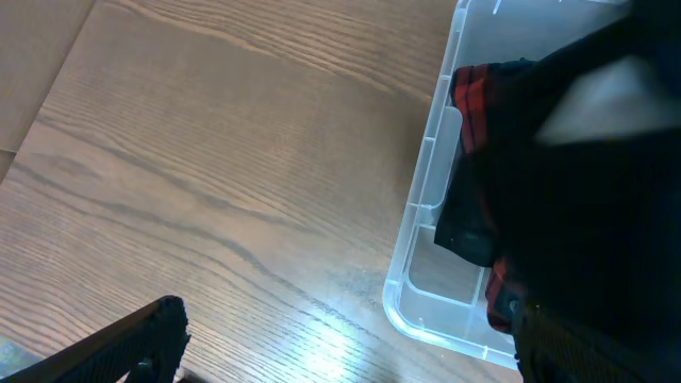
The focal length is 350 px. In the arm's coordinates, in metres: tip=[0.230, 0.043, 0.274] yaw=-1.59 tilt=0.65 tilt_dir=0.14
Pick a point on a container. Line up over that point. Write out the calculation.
Container: pixel (504, 30)
Going straight down, the gripper lands at: (373, 271)
Error right in the picture ≈ 0.155 m
Error up in the picture ≈ 0.275 m
Picture right, in the arm's axes = (cos(yaw), sin(yaw)) = (cos(-1.59), sin(-1.59)) = (-0.019, -1.000)
Picture up, in the arm's axes = (-sin(yaw), cos(yaw)) = (1.000, -0.019)
Move = error right · picture right + error up · picture up = 0.155 · (-0.019, -1.000) + 0.275 · (1.000, -0.019) = (0.272, -0.160) m
New position = tip + move = (0.230, 0.043) + (0.272, -0.160) = (0.502, -0.117) m
Length of the move = √(0.272² + (-0.160)²) = 0.316 m
Lined up already (within 0.02 m)? 0.316 ≥ 0.02, so no
